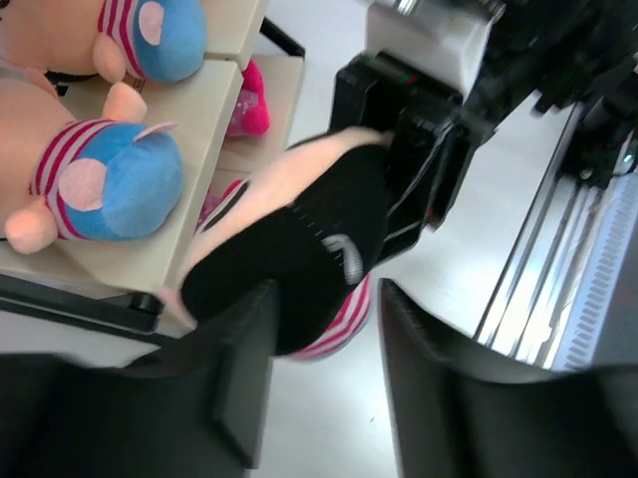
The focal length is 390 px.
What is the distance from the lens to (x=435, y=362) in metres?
0.072

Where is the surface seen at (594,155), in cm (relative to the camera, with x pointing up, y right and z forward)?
(12.1, 39.1, 55.7)

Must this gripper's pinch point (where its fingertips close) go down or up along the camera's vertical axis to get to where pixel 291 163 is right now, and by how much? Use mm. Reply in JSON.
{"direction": "up", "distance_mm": 52}

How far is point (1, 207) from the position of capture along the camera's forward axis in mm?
243

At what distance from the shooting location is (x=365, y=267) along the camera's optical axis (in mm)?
166

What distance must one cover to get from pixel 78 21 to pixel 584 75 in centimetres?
36.6

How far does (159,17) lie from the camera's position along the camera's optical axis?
0.300 meters

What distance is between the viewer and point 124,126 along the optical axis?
0.256 meters

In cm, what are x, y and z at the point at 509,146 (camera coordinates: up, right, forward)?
(14.2, 28.4, 59.1)

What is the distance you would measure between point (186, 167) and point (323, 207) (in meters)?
0.206

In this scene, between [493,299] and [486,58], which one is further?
[493,299]

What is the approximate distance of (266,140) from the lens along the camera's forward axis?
582 mm

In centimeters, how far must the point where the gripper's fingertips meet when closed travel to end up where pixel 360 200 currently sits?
4.3

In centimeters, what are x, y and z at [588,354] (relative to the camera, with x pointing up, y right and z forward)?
(-13.9, 32.2, 46.9)

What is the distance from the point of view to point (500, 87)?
215mm

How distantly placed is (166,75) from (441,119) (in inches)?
10.50

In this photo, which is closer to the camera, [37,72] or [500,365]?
[500,365]

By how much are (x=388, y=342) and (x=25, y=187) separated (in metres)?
0.249

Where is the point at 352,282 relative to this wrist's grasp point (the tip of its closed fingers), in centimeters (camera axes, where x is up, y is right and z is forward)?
(0.2, 1.1, 1.1)

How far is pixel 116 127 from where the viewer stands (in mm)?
254

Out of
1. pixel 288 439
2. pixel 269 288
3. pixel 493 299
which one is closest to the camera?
pixel 269 288

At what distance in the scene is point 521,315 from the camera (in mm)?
491

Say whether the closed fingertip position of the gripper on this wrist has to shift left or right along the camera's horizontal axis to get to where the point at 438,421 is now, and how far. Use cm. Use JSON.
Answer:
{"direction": "right", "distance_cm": 1.9}

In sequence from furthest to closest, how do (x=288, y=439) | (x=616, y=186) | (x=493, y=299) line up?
(x=616, y=186), (x=493, y=299), (x=288, y=439)

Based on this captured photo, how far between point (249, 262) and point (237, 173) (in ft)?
1.413

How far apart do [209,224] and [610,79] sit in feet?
0.863

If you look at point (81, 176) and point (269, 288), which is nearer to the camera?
point (269, 288)
